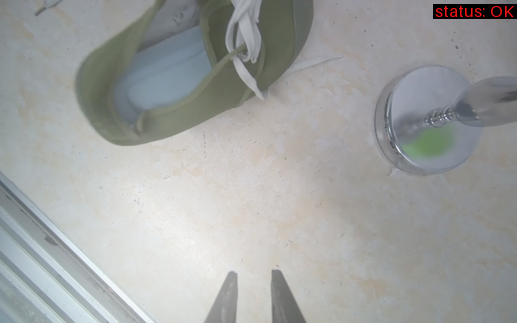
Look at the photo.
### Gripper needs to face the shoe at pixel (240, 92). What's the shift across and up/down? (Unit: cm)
Left by 1.9 cm, up by 7.0 cm

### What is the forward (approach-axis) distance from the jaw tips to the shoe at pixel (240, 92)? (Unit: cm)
15.2 cm

